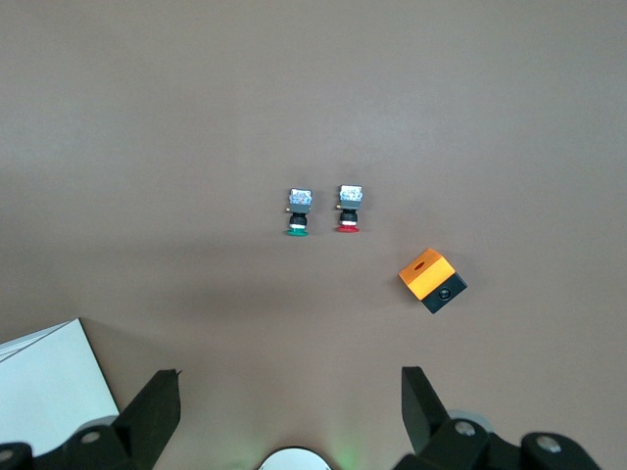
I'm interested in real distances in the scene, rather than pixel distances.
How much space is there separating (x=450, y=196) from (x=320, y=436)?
51.1 centimetres

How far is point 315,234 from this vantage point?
26.09 inches

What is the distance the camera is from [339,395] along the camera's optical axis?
71.2 cm

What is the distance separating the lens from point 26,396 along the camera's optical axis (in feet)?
1.761

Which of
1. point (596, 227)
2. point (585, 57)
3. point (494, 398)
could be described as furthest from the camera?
point (494, 398)

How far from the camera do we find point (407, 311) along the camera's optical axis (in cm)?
68.3

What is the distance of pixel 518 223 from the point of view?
65.3 cm

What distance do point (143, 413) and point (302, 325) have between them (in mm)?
583

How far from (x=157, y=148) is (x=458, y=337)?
0.629m

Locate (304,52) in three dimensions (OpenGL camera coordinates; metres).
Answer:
(-0.019, 0.300, -0.614)

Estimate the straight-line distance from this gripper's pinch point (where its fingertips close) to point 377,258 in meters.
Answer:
0.518

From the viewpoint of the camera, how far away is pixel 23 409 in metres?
0.525

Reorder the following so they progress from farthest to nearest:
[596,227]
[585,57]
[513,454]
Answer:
[596,227] > [585,57] > [513,454]

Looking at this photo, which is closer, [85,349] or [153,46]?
[153,46]

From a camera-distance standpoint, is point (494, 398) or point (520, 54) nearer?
point (520, 54)

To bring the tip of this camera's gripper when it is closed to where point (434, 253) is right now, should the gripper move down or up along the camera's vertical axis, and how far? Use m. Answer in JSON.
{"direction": "up", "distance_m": 0.032}

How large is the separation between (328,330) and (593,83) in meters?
0.606

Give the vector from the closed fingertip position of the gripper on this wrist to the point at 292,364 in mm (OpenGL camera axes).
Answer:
(-32, -179, -540)

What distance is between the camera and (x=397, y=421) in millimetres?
720

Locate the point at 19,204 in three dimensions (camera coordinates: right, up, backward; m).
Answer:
(-0.524, 0.057, -0.663)

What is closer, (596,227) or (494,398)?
(596,227)

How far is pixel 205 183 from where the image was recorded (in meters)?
0.652

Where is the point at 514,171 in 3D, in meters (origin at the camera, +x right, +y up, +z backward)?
(0.337, 0.110, -0.638)

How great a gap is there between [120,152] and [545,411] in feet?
2.981

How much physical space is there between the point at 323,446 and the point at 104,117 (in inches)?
28.42

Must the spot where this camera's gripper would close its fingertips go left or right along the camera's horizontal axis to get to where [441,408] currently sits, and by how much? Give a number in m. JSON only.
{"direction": "right", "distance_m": 0.050}

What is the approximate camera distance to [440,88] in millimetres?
619
